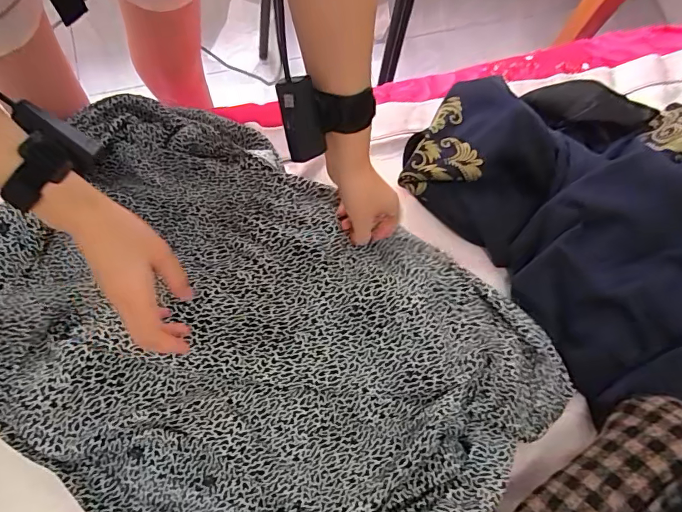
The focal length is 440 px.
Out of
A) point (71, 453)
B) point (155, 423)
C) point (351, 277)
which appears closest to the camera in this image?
point (71, 453)

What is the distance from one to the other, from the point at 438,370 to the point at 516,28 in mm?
1580

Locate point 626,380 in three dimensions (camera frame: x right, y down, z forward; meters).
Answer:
(0.316, 0.144, 0.522)

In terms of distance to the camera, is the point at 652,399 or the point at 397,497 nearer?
the point at 397,497

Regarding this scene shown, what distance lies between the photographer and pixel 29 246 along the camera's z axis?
493mm

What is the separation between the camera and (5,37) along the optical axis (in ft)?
1.58

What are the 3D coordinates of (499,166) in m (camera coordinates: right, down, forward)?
(0.195, -0.108, 0.604)

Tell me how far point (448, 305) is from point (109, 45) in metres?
1.31

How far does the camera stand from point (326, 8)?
0.37 meters

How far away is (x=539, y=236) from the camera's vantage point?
565 mm

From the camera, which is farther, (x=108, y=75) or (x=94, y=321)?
(x=108, y=75)

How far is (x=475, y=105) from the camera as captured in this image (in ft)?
1.88

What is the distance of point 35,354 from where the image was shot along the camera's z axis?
444mm

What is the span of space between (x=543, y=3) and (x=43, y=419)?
75.83 inches

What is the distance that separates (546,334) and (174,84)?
62.8 centimetres

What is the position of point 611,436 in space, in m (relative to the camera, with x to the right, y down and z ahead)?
(0.265, 0.182, 0.453)

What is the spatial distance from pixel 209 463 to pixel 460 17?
1735 millimetres

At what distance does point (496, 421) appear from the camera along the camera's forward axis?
1.614ft

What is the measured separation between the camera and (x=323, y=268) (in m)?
0.51

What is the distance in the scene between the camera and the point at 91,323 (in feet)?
1.46

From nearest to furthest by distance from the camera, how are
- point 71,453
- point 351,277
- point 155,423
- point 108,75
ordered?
point 71,453 < point 155,423 < point 351,277 < point 108,75

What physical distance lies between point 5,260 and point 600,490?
0.68 meters

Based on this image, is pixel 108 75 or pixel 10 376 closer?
pixel 10 376
